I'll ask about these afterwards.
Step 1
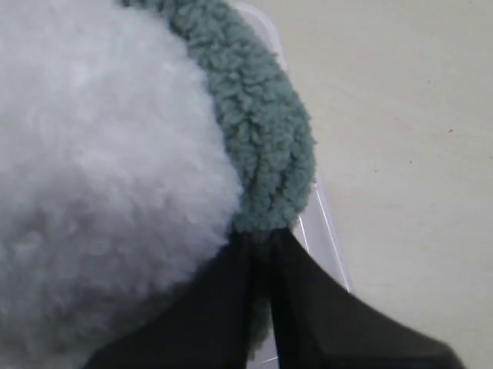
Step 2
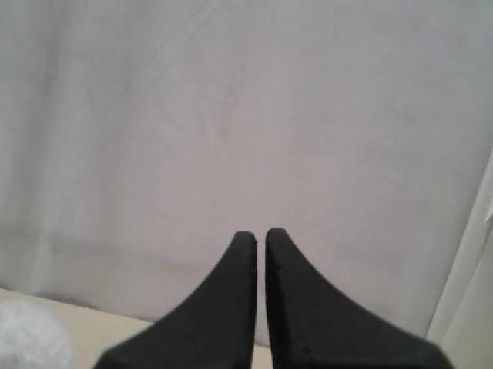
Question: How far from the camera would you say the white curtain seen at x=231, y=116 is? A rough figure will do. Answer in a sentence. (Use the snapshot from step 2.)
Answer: The z-distance from the camera to the white curtain seen at x=231, y=116 is 71 centimeters.

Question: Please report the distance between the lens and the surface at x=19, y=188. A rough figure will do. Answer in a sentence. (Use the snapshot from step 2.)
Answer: The camera sees the surface at x=19, y=188 at a depth of 72 centimeters.

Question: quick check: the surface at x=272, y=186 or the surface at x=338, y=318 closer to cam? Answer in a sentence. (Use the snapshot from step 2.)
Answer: Checking the surface at x=272, y=186 against the surface at x=338, y=318, the one with less depth is the surface at x=338, y=318.

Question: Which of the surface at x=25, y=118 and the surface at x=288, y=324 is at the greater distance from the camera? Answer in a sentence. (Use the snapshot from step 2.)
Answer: Measured from the camera, the farther of the surface at x=25, y=118 and the surface at x=288, y=324 is the surface at x=25, y=118.

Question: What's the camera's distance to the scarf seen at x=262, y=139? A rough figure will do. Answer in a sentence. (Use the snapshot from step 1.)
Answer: The range from the camera to the scarf seen at x=262, y=139 is 11 centimeters.

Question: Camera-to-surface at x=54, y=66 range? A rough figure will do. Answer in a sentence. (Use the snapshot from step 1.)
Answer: The depth of the surface at x=54, y=66 is 9 centimeters.

